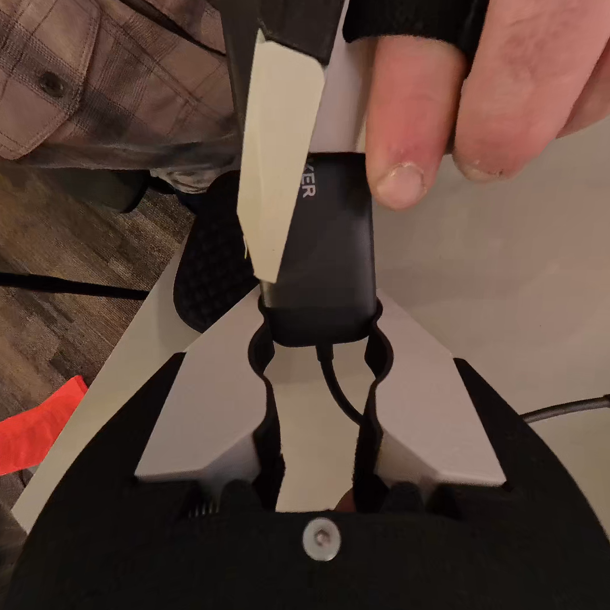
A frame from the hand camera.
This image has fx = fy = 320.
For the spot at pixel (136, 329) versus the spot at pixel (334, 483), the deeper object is the spot at pixel (136, 329).
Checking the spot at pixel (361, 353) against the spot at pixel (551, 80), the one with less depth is the spot at pixel (551, 80).
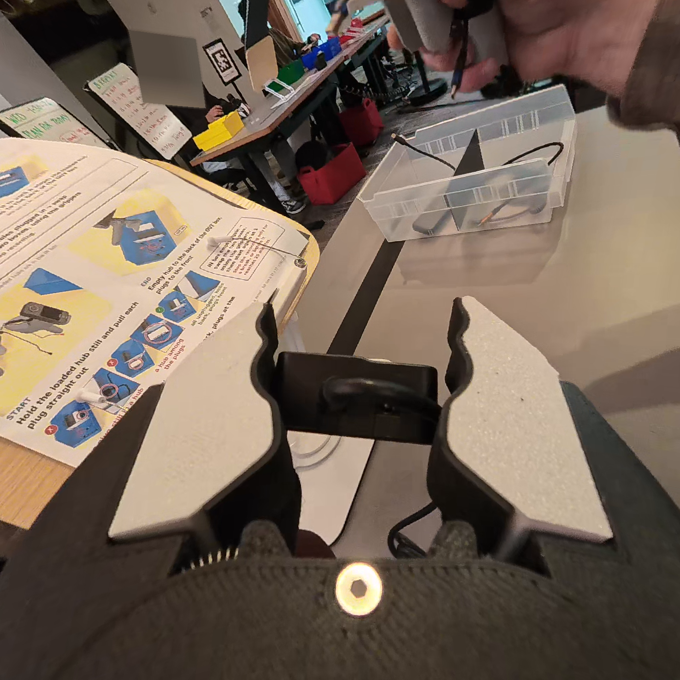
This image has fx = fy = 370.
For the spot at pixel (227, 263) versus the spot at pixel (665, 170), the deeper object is the spot at pixel (665, 170).
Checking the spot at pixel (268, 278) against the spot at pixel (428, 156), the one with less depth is the spot at pixel (268, 278).
